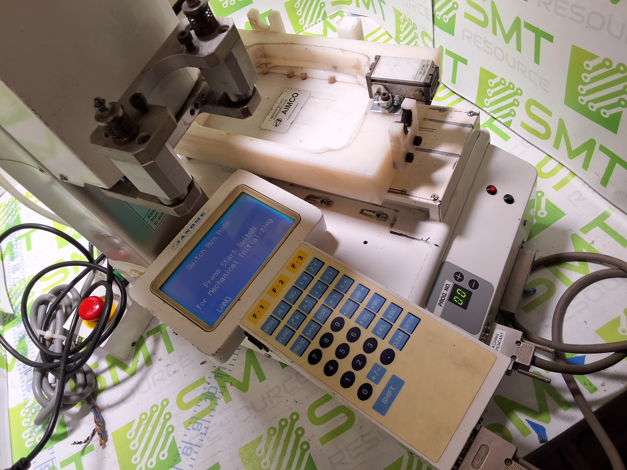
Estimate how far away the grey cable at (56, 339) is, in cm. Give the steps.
Edge pixels: (58, 285), (64, 410)
True size ≈ 14.7 cm
Size in the image = √((64 - 58)² + (410 - 285)²) = 125 px
Focal length ≈ 510 px
Distance from the camera = focal length × true size / size in the image = 510 × 14.7 / 125 = 60.0 cm
